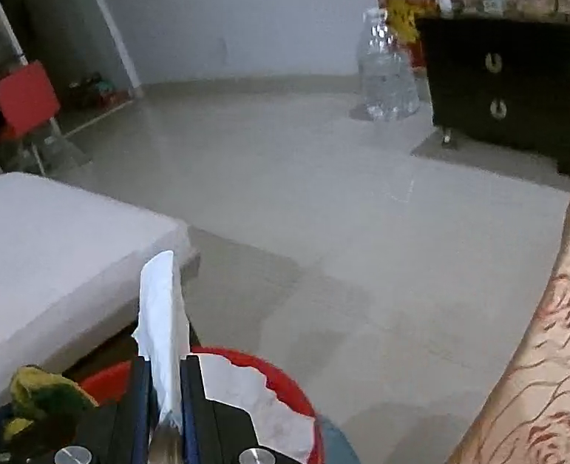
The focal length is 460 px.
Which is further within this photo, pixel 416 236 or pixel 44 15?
pixel 44 15

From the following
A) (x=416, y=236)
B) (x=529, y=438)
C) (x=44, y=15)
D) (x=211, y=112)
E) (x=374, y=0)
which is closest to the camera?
(x=529, y=438)

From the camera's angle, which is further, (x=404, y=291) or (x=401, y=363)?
(x=404, y=291)

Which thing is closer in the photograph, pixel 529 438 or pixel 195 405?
pixel 195 405

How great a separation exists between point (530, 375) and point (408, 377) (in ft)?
1.758

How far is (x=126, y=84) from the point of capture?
363.6cm

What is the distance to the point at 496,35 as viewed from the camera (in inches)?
44.50

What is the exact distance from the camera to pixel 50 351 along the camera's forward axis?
452mm

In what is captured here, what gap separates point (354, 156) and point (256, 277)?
0.672 m

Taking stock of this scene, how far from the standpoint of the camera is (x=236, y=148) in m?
1.972

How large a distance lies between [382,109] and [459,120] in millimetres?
497

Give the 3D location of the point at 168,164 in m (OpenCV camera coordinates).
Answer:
(-0.527, -0.313, 2.030)

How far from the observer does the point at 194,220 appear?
1516 millimetres

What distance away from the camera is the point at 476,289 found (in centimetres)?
94.3

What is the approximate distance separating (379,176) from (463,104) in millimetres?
369

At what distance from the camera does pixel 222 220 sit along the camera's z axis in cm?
146.3

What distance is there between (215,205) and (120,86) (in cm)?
273.1

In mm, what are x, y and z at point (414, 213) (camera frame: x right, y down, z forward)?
(363, -54, 1234)

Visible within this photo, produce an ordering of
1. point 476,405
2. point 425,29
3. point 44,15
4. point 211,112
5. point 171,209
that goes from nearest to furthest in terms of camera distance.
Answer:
1. point 476,405
2. point 425,29
3. point 171,209
4. point 211,112
5. point 44,15

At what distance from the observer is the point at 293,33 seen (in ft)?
7.384

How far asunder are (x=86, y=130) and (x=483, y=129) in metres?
2.888

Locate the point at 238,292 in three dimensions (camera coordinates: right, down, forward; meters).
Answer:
(-0.115, 0.151, 1.133)

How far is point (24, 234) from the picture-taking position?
631mm
